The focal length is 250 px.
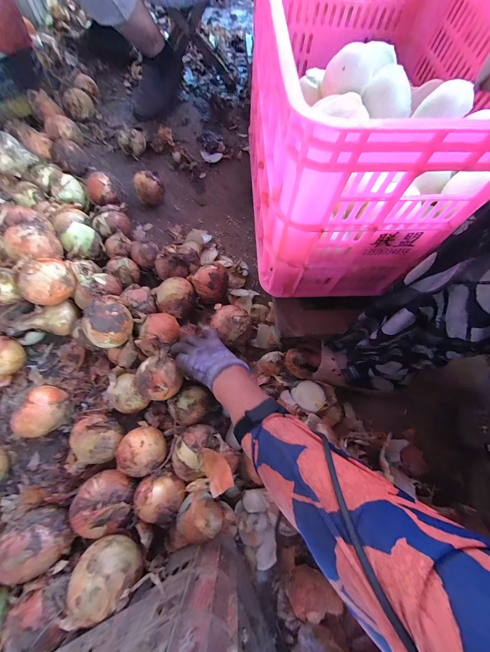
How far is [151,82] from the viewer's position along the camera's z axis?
81.3cm

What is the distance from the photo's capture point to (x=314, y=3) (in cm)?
45.8

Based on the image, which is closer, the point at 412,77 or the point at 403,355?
the point at 403,355

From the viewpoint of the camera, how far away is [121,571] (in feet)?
1.086

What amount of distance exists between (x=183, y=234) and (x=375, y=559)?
26.61 inches

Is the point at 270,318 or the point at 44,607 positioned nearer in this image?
the point at 44,607

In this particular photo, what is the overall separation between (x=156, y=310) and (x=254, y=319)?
0.695 feet

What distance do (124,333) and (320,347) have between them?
0.373 meters

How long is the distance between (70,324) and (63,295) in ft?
0.222

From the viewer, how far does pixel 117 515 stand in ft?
1.244

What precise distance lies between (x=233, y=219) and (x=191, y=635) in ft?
2.436

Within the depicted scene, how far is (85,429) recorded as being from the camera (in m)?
0.402

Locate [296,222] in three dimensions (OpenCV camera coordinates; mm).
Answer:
(62, -126, 296)

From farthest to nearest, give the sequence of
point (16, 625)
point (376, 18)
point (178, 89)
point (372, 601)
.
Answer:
point (178, 89) > point (376, 18) > point (16, 625) > point (372, 601)

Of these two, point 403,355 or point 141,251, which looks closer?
point 403,355

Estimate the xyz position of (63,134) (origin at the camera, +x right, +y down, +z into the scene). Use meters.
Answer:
(-0.515, -0.546, 0.696)

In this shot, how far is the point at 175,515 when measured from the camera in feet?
1.258

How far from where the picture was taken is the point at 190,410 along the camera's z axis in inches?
16.79

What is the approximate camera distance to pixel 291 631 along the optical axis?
0.379 meters

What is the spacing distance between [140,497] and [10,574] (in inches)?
7.01

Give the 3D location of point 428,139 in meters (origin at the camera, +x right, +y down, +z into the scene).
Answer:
(0.155, -0.158, 0.207)

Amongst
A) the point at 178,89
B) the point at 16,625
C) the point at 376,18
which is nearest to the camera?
the point at 16,625

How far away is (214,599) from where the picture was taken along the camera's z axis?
28.0 cm
